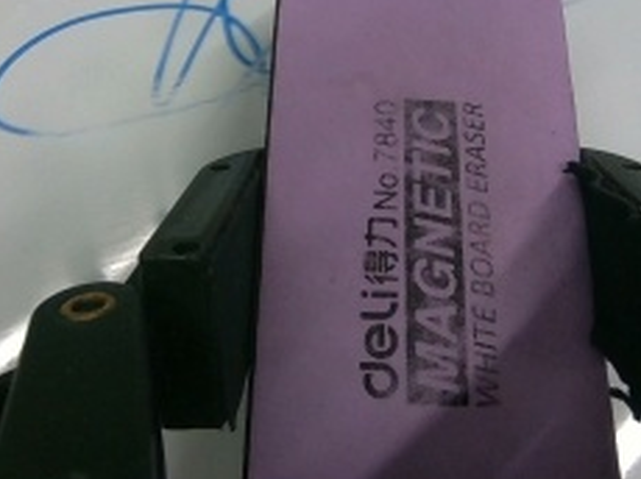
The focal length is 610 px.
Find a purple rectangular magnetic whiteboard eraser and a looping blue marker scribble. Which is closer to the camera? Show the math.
Purple rectangular magnetic whiteboard eraser: pixel (430, 385), depth: about 7.6 cm
Looping blue marker scribble: pixel (215, 15), depth: about 13.6 cm
Depths: 7.6 < 13.6
Answer: purple rectangular magnetic whiteboard eraser
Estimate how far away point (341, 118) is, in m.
0.087
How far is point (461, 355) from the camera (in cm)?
7.7
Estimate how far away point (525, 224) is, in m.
0.084
